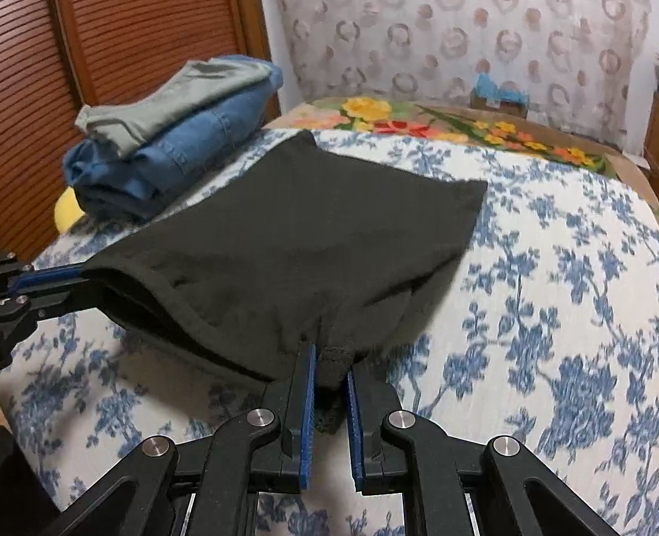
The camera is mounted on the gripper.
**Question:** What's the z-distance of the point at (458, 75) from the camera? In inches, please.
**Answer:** Approximately 65.5 in.

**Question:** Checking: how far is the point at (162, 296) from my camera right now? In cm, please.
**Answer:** 14.4 cm or so.

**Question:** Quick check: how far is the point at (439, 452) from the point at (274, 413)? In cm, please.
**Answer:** Best guess: 4.1 cm.

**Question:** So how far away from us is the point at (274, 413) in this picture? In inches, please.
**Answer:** That's 3.1 in.

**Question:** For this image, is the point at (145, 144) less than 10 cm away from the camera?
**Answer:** No.

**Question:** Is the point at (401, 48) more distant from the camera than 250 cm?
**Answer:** No.

